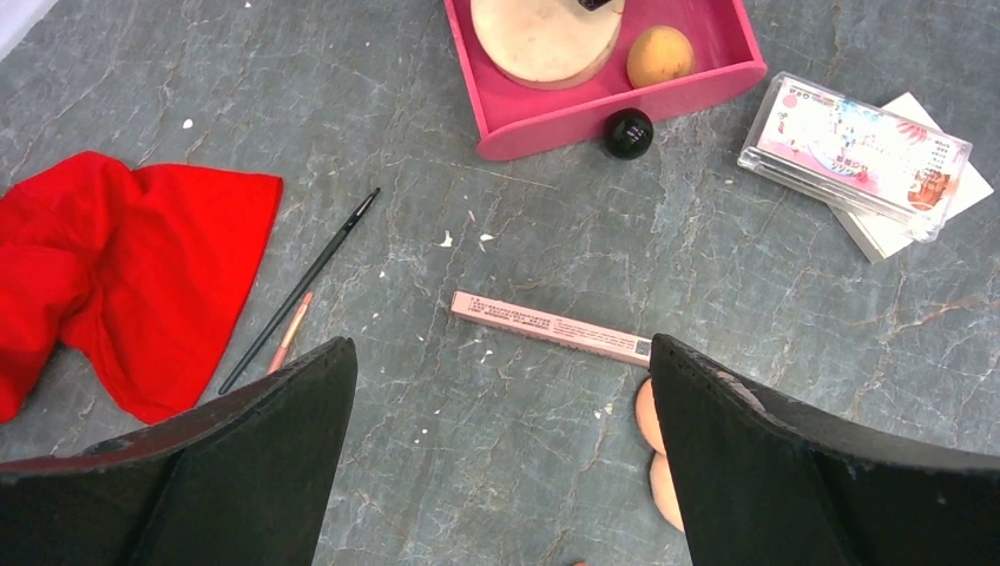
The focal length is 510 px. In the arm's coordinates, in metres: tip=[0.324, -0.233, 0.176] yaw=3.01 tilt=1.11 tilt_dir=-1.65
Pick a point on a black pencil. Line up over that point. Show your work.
Black pencil: at (328, 252)
Going straight down, the gripper lands at: (529, 374)
Error right in the picture ≈ -0.126 m
Error up in the picture ≈ 0.076 m
Picture right, in the arm's axes = (cos(yaw), sin(yaw)) = (cos(3.01), sin(3.01)) = (-0.991, 0.131)
Picture up, in the arm's axes = (-sin(yaw), cos(yaw)) = (-0.131, -0.991)
Move = error right · picture right + error up · picture up = -0.126 · (-0.991, 0.131) + 0.076 · (-0.131, -0.991) = (0.115, -0.092) m
Goal = tip + move = (0.324, -0.233) + (0.115, -0.092) = (0.439, -0.325) m
Length of the move = √(0.115² + (-0.092)²) = 0.147 m
Lined up to begin with (within 0.02 m)? 0.147 ≥ 0.02, so no
